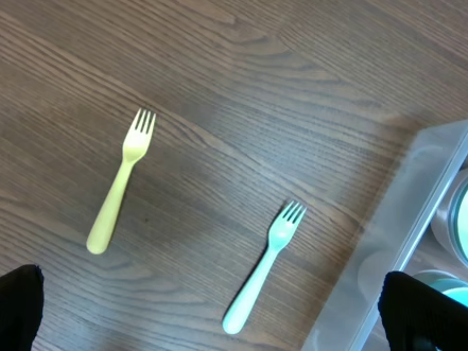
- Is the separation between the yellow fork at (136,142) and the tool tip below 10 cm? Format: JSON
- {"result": false}
